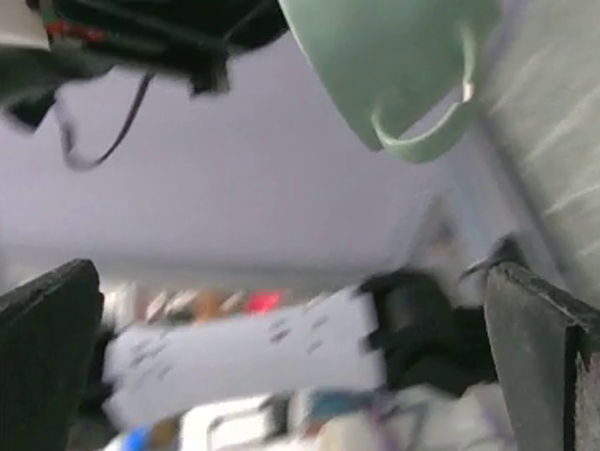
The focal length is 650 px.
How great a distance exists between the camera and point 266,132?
71.5 centimetres

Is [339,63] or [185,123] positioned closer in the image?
[339,63]

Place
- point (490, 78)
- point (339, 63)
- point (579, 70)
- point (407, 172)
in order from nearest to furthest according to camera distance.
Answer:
point (339, 63), point (579, 70), point (490, 78), point (407, 172)

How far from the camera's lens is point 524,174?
21.05 inches

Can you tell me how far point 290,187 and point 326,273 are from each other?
0.535ft

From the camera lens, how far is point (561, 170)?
48.6cm

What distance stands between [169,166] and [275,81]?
15.8 centimetres

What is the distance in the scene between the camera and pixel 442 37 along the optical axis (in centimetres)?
21.0

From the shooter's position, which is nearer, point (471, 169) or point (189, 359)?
point (189, 359)

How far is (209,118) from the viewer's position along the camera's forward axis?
69.0 centimetres

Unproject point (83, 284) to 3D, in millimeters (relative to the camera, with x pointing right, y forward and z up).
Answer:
(-45, 135, -12)

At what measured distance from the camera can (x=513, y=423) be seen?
0.132m

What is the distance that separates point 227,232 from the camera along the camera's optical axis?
0.813 m

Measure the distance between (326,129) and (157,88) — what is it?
0.188 metres

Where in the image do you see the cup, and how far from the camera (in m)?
[380,10], 0.202 m

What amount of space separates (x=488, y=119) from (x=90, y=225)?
0.471 m

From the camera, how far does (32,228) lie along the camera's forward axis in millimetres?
769

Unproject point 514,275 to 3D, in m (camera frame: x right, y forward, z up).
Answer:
(0.044, 0.133, -0.010)
